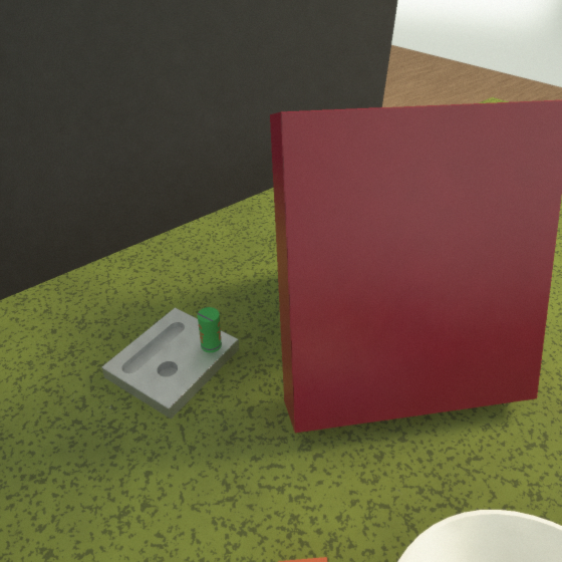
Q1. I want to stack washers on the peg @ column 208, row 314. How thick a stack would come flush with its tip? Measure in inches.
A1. 1.3 in

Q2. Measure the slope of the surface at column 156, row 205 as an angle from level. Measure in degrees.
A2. 90 deg

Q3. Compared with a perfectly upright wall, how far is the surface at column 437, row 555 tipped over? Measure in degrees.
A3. 38 deg

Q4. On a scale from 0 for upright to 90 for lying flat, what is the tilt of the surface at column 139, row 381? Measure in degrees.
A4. 90 deg

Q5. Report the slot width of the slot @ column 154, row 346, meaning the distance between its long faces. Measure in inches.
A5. 0.5 in

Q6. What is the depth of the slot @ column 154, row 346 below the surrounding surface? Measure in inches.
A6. 0.2 in

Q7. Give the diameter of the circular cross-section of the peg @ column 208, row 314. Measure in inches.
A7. 0.6 in

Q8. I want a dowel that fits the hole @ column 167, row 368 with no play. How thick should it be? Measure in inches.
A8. 0.6 in

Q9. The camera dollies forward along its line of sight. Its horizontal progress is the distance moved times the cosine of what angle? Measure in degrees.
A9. 39 deg

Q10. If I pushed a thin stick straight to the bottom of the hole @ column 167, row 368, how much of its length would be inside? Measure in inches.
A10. 0.3 in

